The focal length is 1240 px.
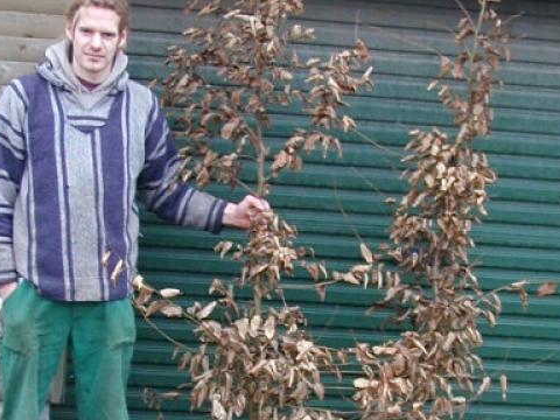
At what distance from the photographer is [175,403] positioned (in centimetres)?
563

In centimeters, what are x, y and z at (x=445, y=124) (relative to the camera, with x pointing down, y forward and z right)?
(-40, 583, 77)

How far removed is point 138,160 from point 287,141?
71cm

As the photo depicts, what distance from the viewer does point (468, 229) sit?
4.99 metres

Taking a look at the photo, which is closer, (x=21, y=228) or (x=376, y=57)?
(x=21, y=228)

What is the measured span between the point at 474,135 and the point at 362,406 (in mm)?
1156

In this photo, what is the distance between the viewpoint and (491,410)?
590 cm

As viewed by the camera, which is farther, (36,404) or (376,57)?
(376,57)

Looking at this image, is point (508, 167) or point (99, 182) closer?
point (99, 182)

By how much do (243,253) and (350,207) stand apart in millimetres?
1018

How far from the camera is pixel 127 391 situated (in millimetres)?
5606

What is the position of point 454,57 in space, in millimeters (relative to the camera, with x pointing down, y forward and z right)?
(-704, 5821, 808)

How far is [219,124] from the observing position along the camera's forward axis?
530 centimetres

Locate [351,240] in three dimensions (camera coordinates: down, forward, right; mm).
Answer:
(143, 5755, 332)

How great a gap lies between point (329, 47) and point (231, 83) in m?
0.63

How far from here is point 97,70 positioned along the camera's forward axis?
4704 mm

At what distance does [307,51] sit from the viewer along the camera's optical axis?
5699mm

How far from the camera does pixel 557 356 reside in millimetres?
5930

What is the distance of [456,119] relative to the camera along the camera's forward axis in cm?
499

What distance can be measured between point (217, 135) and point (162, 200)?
0.55m

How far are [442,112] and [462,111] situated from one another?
843mm
